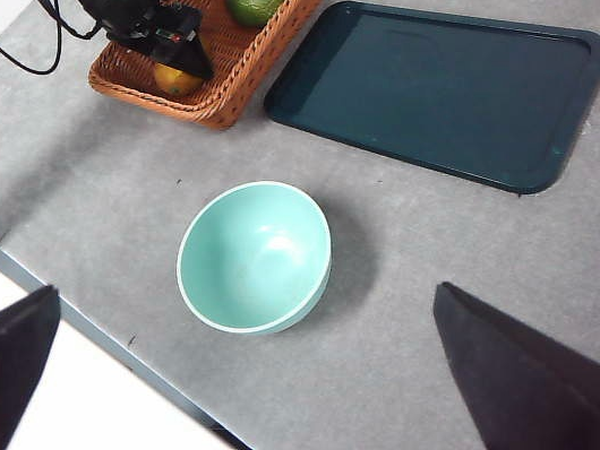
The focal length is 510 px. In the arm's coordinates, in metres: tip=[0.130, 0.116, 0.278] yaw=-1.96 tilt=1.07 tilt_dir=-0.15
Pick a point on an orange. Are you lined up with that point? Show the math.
Orange: at (172, 79)
Spot straight below the gripper: below the image
Offset right in the image ~ -0.169 m
Offset up in the image ~ 0.353 m
Image right, in the arm's axes = (cos(yaw), sin(yaw)) = (cos(-1.96), sin(-1.96)) = (-0.379, -0.925)
Image up, in the arm's axes = (-sin(yaw), cos(yaw)) = (0.925, -0.379)
Move = offset right * image right + offset up * image up = -0.169 * (-0.379, -0.925) + 0.353 * (0.925, -0.379) = (0.391, 0.023) m
Target = tip + move = (0.130, 0.116) + (0.391, 0.023) = (0.521, 0.139) m
Distance to move = sqrt(0.391**2 + 0.023**2) = 0.392 m
Lined up (within 0.02 m)? 0.392 >= 0.02, so no
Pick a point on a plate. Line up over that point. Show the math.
Plate: at (436, 88)
Spot straight below the gripper: below the image
Offset right in the image ~ 0.078 m
Offset up in the image ~ 0.286 m
Image right, in the arm's axes = (cos(yaw), sin(yaw)) = (cos(-1.96), sin(-1.96)) = (-0.379, -0.925)
Image up, in the arm's axes = (-sin(yaw), cos(yaw)) = (0.925, -0.379)
Move = offset right * image right + offset up * image up = 0.078 * (-0.379, -0.925) + 0.286 * (0.925, -0.379) = (0.235, -0.181) m
Target = tip + move = (0.130, 0.116) + (0.235, -0.181) = (0.365, -0.065) m
Distance to move = sqrt(0.235**2 + (-0.181)**2) = 0.297 m
Lined up before moving (within 0.02 m)? 0.297 >= 0.02, so no
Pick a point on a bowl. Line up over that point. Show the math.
Bowl: at (254, 254)
Spot straight below the gripper: below the image
Offset right in the image ~ -0.099 m
Offset up in the image ~ 0.158 m
Image right, in the arm's axes = (cos(yaw), sin(yaw)) = (cos(-1.96), sin(-1.96)) = (-0.379, -0.925)
Image up, in the arm's axes = (-sin(yaw), cos(yaw)) = (0.925, -0.379)
Move = offset right * image right + offset up * image up = -0.099 * (-0.379, -0.925) + 0.158 * (0.925, -0.379) = (0.184, 0.032) m
Target = tip + move = (0.130, 0.116) + (0.184, 0.032) = (0.314, 0.148) m
Distance to move = sqrt(0.184**2 + 0.032**2) = 0.187 m
Lined up before moving (within 0.02 m)? 0.187 >= 0.02, so no
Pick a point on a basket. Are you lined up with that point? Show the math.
Basket: at (215, 102)
Spot straight below the gripper: below the image
Offset right in the image ~ -0.109 m
Offset up in the image ~ 0.284 m
Image right, in the arm's axes = (cos(yaw), sin(yaw)) = (cos(-1.96), sin(-1.96)) = (-0.379, -0.925)
Image up, in the arm's axes = (-sin(yaw), cos(yaw)) = (0.925, -0.379)
Move = offset right * image right + offset up * image up = -0.109 * (-0.379, -0.925) + 0.284 * (0.925, -0.379) = (0.304, -0.007) m
Target = tip + move = (0.130, 0.116) + (0.304, -0.007) = (0.434, 0.109) m
Distance to move = sqrt(0.304**2 + (-0.007)**2) = 0.304 m
Lined up (within 0.02 m)? 0.304 >= 0.02, so no
